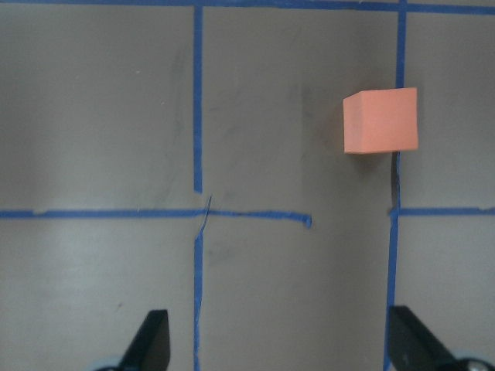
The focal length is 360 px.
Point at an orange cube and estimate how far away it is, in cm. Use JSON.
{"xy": [380, 117], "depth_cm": 36.4}
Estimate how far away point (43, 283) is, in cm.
42.3
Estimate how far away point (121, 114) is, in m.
0.409
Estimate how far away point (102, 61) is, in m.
0.402
